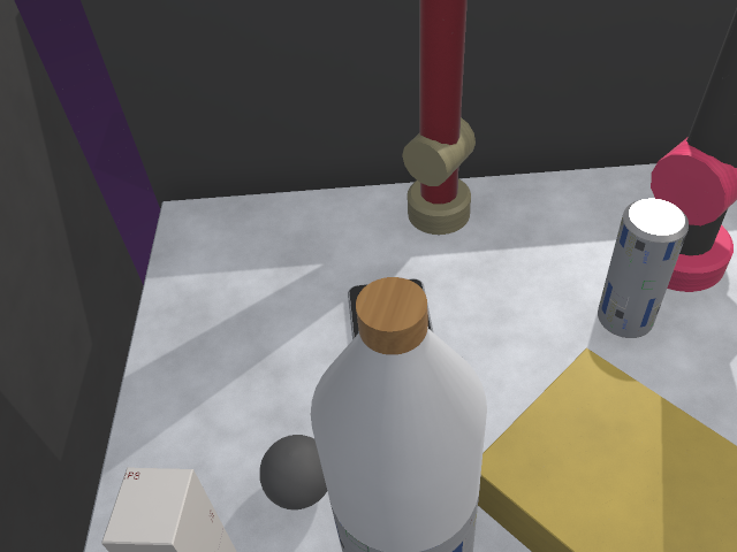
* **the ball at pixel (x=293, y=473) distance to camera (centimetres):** 53.0
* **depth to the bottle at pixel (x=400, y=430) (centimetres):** 31.4
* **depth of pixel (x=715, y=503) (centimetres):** 49.0
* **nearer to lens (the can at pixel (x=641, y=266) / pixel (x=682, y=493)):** pixel (x=682, y=493)
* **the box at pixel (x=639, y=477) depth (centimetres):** 50.7
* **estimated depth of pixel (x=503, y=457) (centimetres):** 52.7
